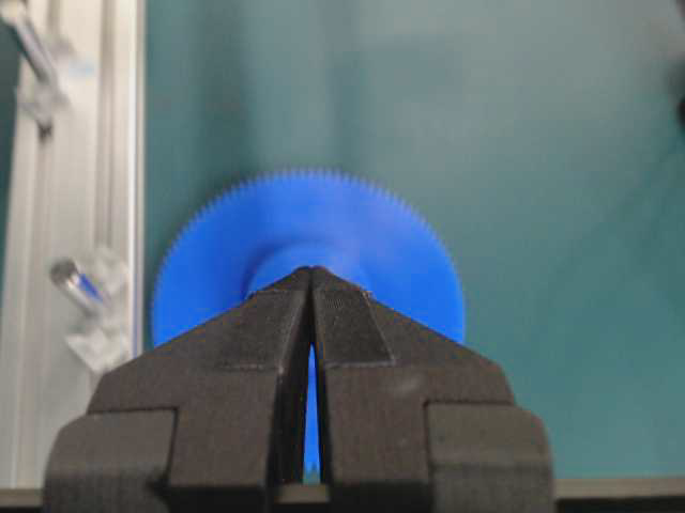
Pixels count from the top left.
1. How far is the spot at pixel (314, 27) from me, looking through this camera in cm? No need to be exact.
43
2. Say the depth of the spot at pixel (25, 176). Give it in cm. No need to be exact.
35
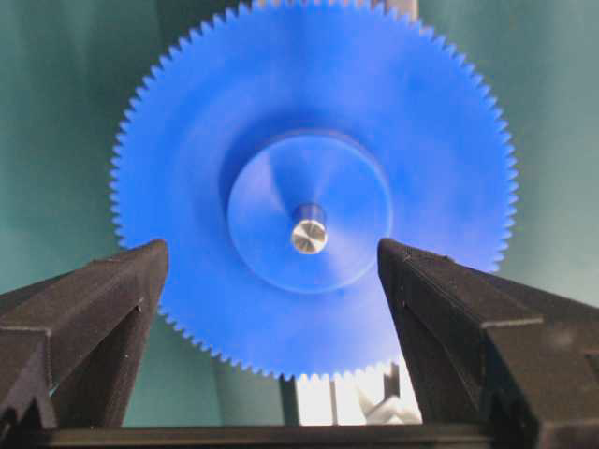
3. How far is the spot at pixel (525, 389) from me, looking through this camera in cm? No need to be exact.
9
4. Say the depth of the spot at pixel (370, 365). Give it in cm. No need to be exact.
25
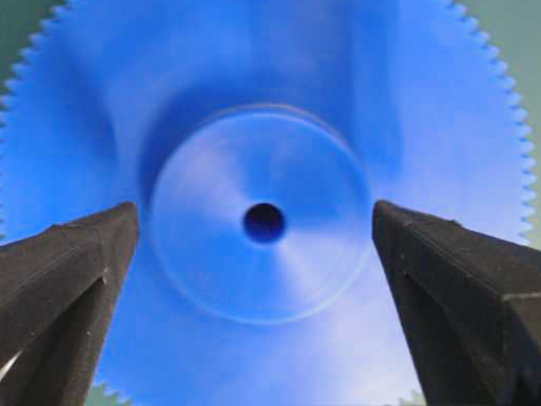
5. How far is the spot at pixel (443, 277) from me, looking through this camera in cm? No need to be exact.
12
6. Say the depth of the spot at pixel (218, 130). Give it in cm. No need to be exact.
19
